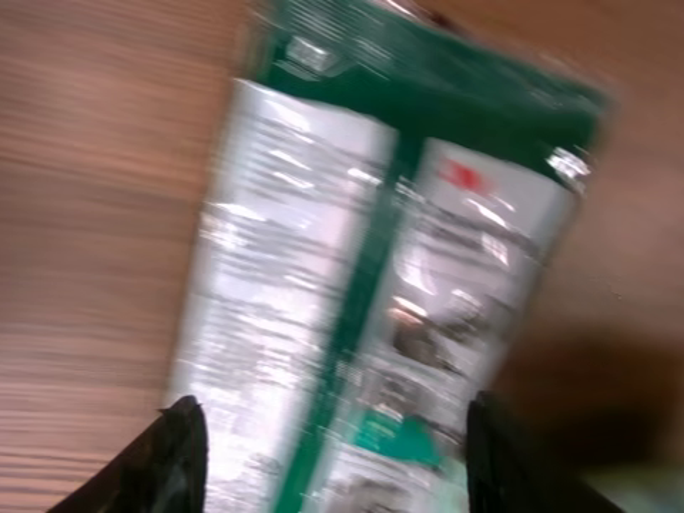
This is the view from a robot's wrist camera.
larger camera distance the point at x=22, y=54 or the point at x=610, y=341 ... The point at x=610, y=341.
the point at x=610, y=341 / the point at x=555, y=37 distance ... 14.1 centimeters.
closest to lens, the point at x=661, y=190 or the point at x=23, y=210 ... The point at x=23, y=210.
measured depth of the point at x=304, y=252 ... 18.9 centimeters.
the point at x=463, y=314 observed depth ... 20.6 centimeters.
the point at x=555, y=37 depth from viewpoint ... 17.8 centimeters.
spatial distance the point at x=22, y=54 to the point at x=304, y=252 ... 11.9 centimeters.
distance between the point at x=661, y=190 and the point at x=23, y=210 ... 26.2 centimeters.
